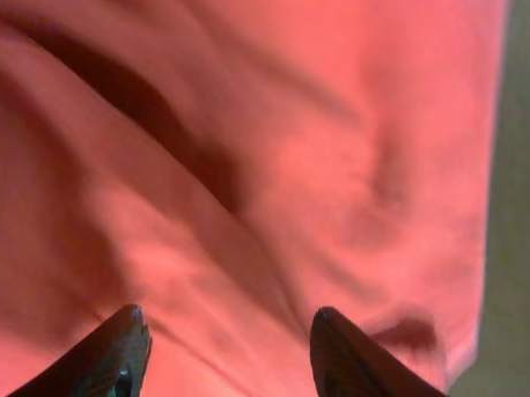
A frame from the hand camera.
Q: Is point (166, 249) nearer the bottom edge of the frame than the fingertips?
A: no
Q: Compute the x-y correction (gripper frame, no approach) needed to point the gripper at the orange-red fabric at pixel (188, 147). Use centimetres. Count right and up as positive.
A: (-1.2, 3.4)
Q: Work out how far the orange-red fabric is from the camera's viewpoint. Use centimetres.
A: 11.7
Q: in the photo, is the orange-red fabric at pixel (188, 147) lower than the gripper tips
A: no
